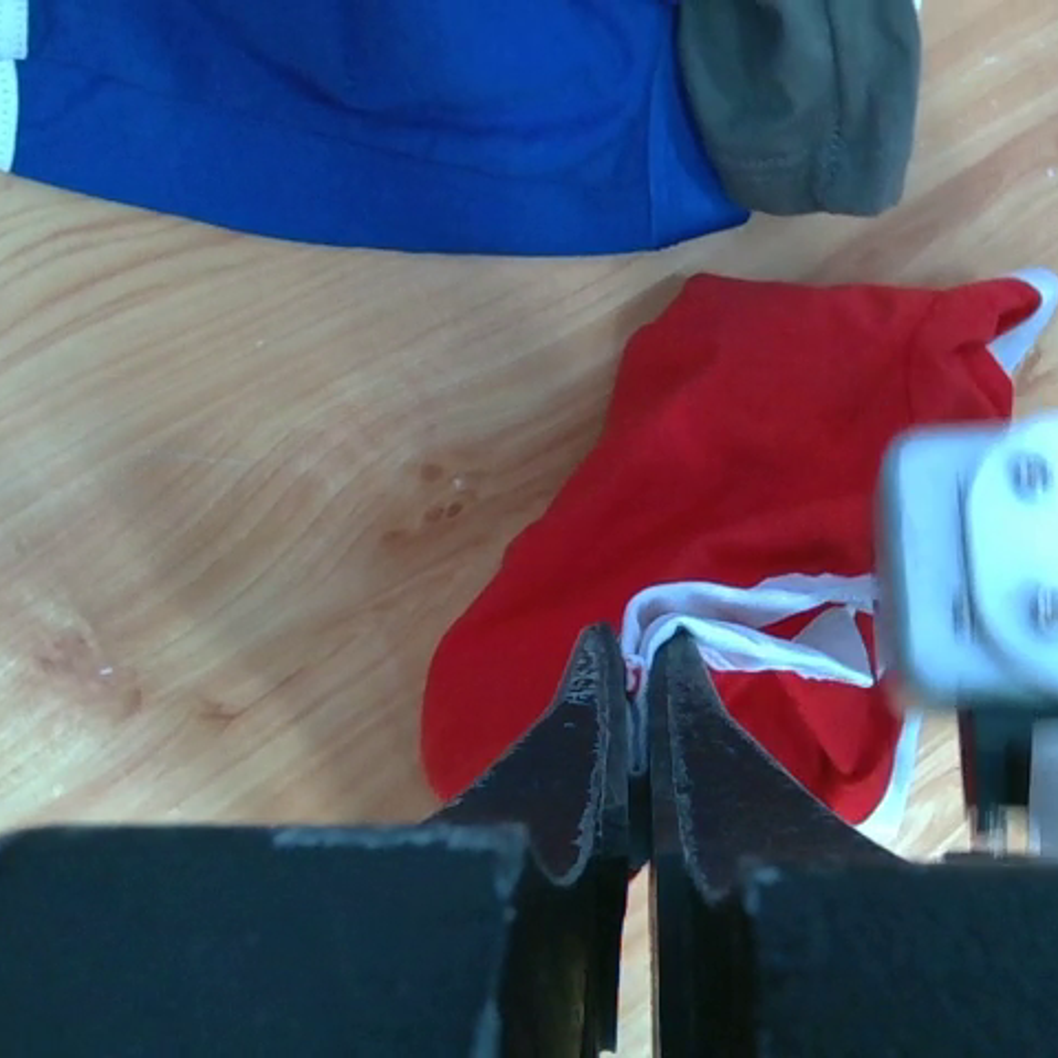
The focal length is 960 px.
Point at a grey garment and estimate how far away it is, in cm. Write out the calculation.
Position in the image: (799, 65)
Edges: (691, 108), (915, 108)
Span in the image = 915 - 691 = 224 px
True span ≈ 5.1 cm
Depth = focal length · true span / span in the image = 960 · 5.1 / 224 = 21.9 cm
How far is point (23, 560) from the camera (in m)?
0.21
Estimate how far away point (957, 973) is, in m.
0.03
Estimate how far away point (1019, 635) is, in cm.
13.1
